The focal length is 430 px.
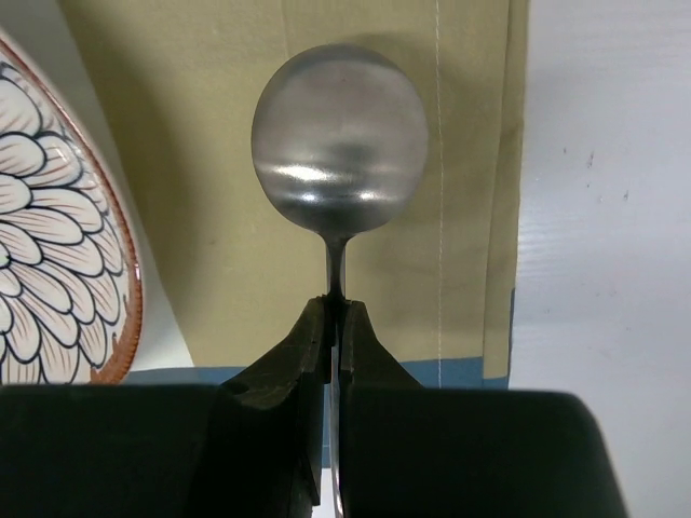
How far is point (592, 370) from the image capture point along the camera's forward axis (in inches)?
8.36

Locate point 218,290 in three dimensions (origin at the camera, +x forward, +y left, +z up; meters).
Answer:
(0.191, 0.062, -0.016)

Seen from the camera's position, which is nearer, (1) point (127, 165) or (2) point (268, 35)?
(2) point (268, 35)

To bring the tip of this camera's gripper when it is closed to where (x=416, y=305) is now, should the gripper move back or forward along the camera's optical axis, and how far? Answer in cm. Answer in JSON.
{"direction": "forward", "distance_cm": 4.3}

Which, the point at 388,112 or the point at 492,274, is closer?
the point at 388,112

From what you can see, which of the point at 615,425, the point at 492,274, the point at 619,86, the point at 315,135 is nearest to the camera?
the point at 315,135

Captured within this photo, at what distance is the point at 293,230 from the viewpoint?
17.5 cm

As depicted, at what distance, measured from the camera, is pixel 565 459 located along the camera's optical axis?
30 millimetres

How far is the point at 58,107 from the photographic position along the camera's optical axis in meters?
0.118

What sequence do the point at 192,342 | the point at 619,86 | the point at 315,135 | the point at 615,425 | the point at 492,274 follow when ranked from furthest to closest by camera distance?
the point at 615,425 > the point at 192,342 > the point at 492,274 > the point at 619,86 > the point at 315,135

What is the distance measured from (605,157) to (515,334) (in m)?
0.088

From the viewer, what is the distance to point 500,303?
192 mm

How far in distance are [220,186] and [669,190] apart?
0.585 feet

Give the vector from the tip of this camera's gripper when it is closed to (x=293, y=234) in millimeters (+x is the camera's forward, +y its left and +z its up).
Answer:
(27, 20, 28)

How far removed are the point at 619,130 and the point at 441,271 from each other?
86 millimetres

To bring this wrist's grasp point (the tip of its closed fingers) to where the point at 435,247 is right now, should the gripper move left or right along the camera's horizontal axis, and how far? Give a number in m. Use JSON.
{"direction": "right", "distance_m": 0.040}

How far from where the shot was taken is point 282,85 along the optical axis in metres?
0.123

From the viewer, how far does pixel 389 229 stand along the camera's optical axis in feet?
0.572

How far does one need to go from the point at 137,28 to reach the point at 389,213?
0.341ft

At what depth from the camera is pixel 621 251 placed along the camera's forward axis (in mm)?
180

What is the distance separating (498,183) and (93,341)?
0.183 metres

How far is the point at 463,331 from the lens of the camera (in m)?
0.199

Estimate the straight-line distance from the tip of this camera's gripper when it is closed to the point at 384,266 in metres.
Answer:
0.041

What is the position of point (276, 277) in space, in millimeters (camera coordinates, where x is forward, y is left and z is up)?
(187, 34, -10)

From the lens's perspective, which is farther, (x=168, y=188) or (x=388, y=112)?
(x=168, y=188)

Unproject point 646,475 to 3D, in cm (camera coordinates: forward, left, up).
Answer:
(25.1, -17.5, -13.2)

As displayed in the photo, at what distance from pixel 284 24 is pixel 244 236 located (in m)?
0.082
